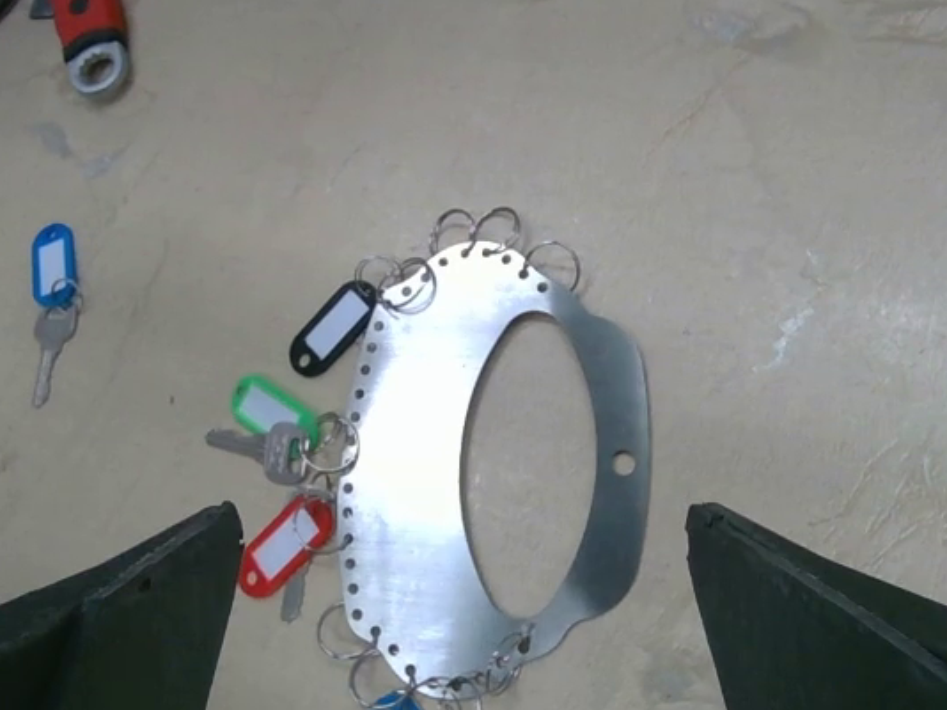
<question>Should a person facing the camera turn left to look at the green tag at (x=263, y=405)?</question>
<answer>no</answer>
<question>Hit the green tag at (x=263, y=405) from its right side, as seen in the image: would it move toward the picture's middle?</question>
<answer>no</answer>
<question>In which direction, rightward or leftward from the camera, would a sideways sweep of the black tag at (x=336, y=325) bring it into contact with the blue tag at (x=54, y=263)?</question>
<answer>leftward</answer>
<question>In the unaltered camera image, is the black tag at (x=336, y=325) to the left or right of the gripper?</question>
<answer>left</answer>
